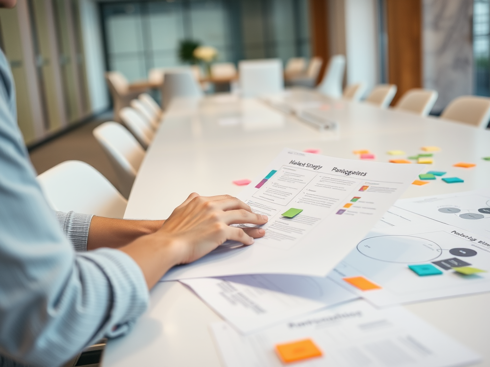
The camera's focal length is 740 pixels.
**What's the depth of the teal sticky note seen at 425,269 in this frame, in cm? Round it.**
98 cm

**Depth to the chart printout seen at 317,221, please. Answer in cm. Round it.**
105 cm

**Which is farther out, the orange sticky note seen at 298,350 or the green sticky note seen at 468,270?**
the green sticky note

**200 cm: is the point at 232,249 farther than that from the camera?**
no

**Need depth of the sticky note seen at 361,283 from the camera. Answer in cm. Round it.**
95 cm

